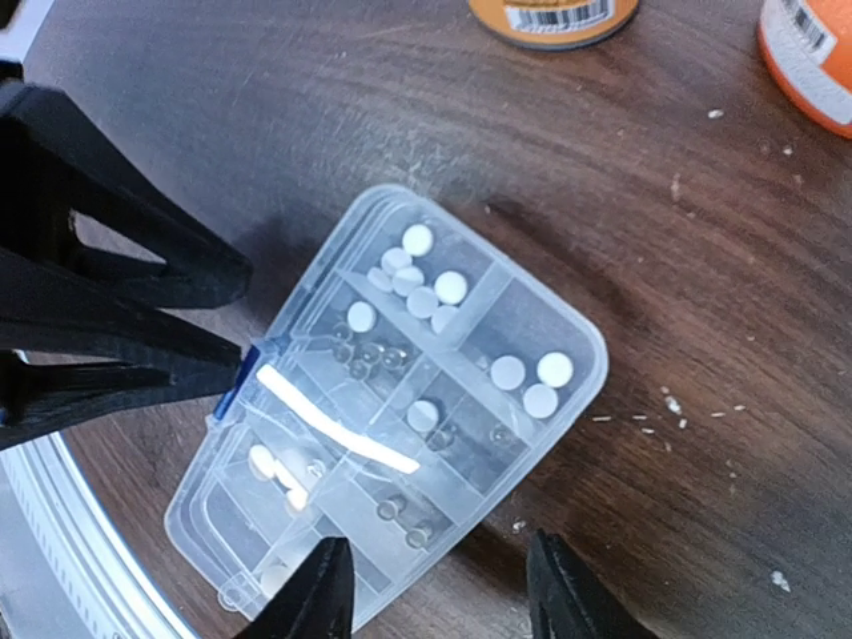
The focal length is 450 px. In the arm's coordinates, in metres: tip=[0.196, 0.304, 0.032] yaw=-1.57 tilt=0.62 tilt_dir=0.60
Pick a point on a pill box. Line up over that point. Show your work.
Pill box: pixel (326, 392)
Where the gripper would land: (464, 532)
Offset right in the image ≈ -0.038 m
Offset up in the image ≈ 0.037 m
Image right, in the arm's axes = (cos(yaw), sin(yaw)) = (cos(-1.57), sin(-1.57)) = (0.001, -1.000)
Image up, in the arm's axes = (-sin(yaw), cos(yaw)) = (1.000, 0.001)
Move = offset right × image right + offset up × image up = -0.038 × (0.001, -1.000) + 0.037 × (1.000, 0.001) = (0.037, 0.038) m
New position = tip + move = (0.196, 0.304) + (0.037, 0.038) = (0.233, 0.342) m
Distance to move = √(0.037² + 0.038²) = 0.053 m
Lined up to begin with (within 0.02 m)? 0.053 ≥ 0.02, so no
